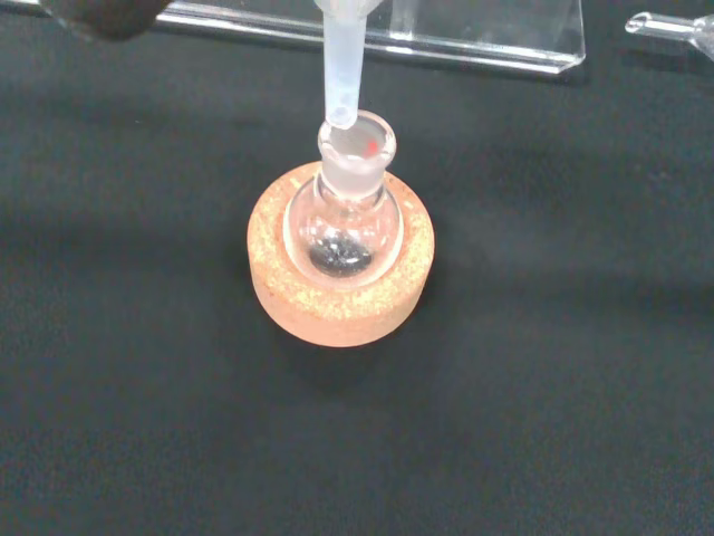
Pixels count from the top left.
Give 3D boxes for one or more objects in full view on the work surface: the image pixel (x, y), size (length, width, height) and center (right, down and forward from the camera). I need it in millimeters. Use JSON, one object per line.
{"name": "clear glass tube", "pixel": [344, 227], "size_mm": [48, 37, 87], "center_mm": [-4, -16, 272]}

